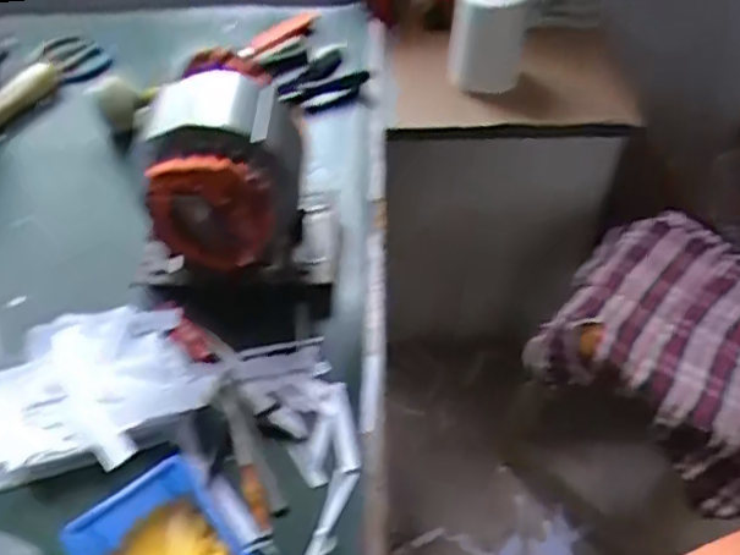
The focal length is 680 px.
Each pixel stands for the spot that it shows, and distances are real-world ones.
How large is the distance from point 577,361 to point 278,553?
633 millimetres

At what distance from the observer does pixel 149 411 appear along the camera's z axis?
1.879 ft

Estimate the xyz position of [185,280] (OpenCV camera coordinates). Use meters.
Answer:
(-0.182, 0.003, 0.673)

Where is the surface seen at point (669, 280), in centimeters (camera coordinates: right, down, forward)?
(48.0, 0.5, 109.5)

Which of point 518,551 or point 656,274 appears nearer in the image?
point 656,274

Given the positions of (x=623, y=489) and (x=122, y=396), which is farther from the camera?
(x=623, y=489)

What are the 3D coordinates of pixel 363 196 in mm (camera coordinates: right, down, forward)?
(-7, -92, 775)

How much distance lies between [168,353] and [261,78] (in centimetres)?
26.7

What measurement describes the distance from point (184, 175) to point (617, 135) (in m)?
0.98

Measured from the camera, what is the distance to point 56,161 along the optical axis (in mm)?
895

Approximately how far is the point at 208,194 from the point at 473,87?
29.82 inches

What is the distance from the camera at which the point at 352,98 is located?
3.021ft

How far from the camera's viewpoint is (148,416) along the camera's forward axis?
56.9 cm

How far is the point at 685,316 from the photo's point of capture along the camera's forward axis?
3.348ft

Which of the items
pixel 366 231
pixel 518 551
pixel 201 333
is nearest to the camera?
pixel 201 333

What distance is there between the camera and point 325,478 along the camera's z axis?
55.5 cm

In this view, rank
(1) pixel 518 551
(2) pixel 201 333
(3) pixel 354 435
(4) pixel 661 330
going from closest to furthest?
(3) pixel 354 435
(2) pixel 201 333
(4) pixel 661 330
(1) pixel 518 551

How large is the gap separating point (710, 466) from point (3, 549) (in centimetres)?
84.7

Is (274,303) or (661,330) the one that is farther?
(661,330)

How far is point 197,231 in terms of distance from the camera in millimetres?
602

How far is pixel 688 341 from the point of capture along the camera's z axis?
39.20 inches

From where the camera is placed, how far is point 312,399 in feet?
1.98

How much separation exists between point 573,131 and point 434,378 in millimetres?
688
